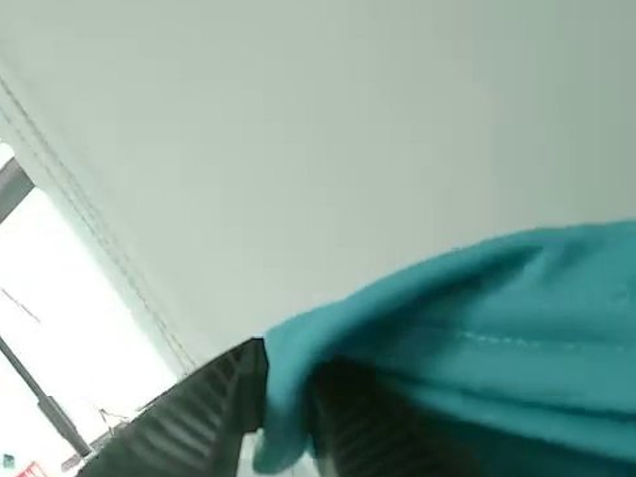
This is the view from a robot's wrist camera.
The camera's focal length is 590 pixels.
How far away from the viewer does the surface at [140, 260] sit?
[a] 136.7 centimeters
[b] 67.7 centimeters
[c] 275.9 centimeters
[d] 557.1 centimeters
Answer:
[b]
What's the z-distance of the surface at [62, 299] from the camera?
[a] 213.4 centimeters
[b] 97.9 centimeters
Answer:
[b]
Estimate the camera's range to the surface at [83, 114].
[a] 64.2 centimeters
[b] 30.3 centimeters
[c] 135.8 centimeters
Answer:
[a]
Find the depth of the surface at [216, 161].
[a] 101.4 centimeters
[b] 60.7 centimeters
Answer:
[b]
Please determine how far apart the surface at [140, 260] and the surface at [216, 161] are.
[a] 29.3 centimeters
[b] 16.1 centimeters
Answer:
[b]
